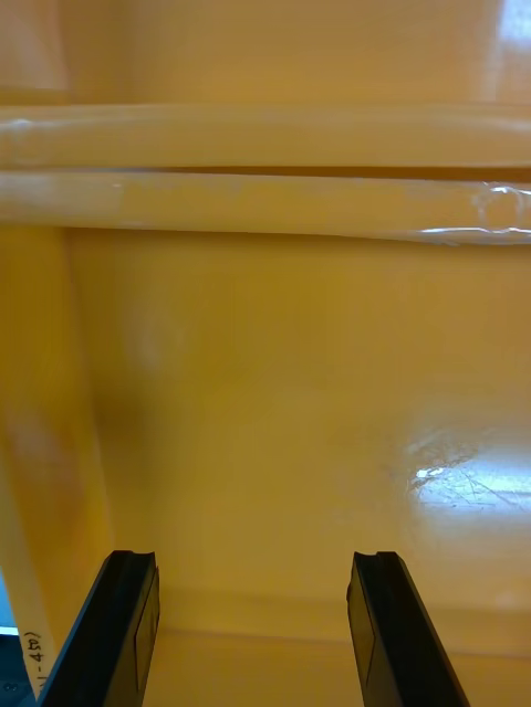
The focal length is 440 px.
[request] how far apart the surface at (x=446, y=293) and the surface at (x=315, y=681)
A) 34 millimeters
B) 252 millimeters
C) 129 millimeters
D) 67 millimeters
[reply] B
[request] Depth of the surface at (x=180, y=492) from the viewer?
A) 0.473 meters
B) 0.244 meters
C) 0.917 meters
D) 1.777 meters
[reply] B
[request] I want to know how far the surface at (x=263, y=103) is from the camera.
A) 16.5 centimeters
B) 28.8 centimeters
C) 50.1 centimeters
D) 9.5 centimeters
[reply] A
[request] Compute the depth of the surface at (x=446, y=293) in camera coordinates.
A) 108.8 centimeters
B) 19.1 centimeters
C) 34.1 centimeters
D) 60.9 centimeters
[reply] B
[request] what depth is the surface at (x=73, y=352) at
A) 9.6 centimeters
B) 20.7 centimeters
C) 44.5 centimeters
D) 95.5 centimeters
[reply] B
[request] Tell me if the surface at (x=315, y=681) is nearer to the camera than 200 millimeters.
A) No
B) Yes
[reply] A
